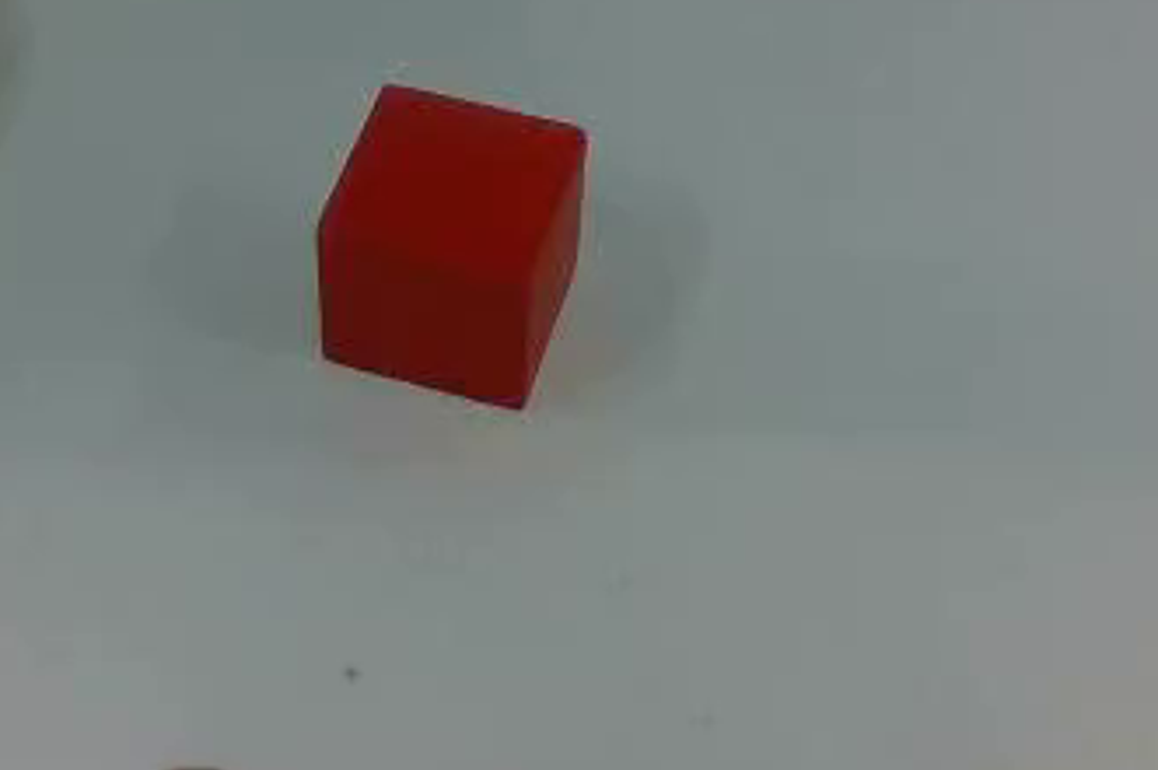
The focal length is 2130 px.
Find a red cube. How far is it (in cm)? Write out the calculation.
Location: (449, 215)
Edges: (413, 380), (481, 105)
Apparent size = sqrt((481 - 413)**2 + (380 - 105)**2) = 283 px
Real size ~ 6.5 cm
Distance from the camera = focal length * real size / apparent size = 2130 * 6.5 / 283 = 48.9 cm
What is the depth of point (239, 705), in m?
0.441
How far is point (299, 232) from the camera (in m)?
0.528
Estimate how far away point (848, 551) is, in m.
0.463
